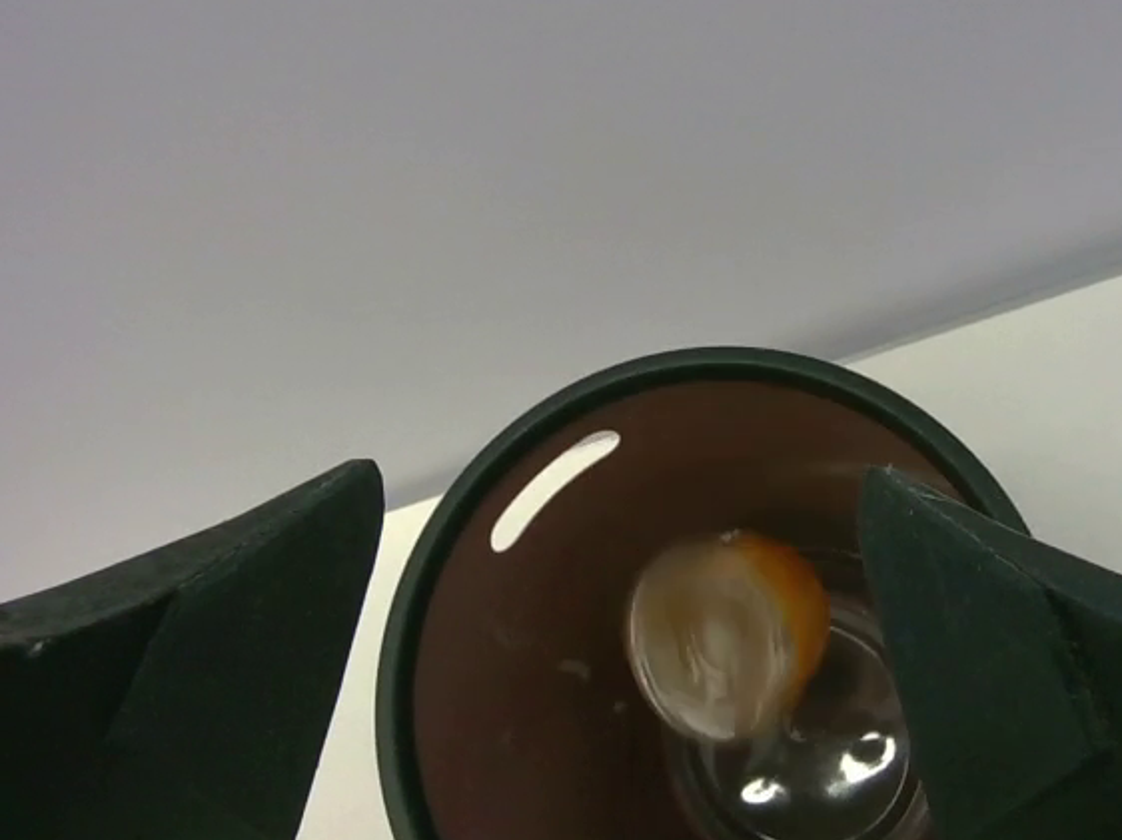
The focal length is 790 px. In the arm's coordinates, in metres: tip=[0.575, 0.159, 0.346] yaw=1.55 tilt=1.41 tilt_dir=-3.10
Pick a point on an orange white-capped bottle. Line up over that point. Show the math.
Orange white-capped bottle: at (729, 611)
Spot straight below the gripper: (754, 634)
Error right in the picture ≈ -0.007 m
Error up in the picture ≈ 0.008 m
Picture right, in the arm's axes = (cos(yaw), sin(yaw)) = (cos(1.55), sin(1.55)) = (0.021, 1.000)
Picture up, in the arm's axes = (-sin(yaw), cos(yaw)) = (-1.000, 0.021)
Move = error right * picture right + error up * picture up = -0.007 * (0.021, 1.000) + 0.008 * (-1.000, 0.021) = (-0.008, -0.007) m
New position = tip + move = (0.575, 0.159) + (-0.008, -0.007) = (0.567, 0.152) m
Distance to move = sqrt((-0.008)^2 + (-0.007)^2) = 0.011 m
Lined up before the move (within 0.02 m)? 0.011 < 0.02, so yes
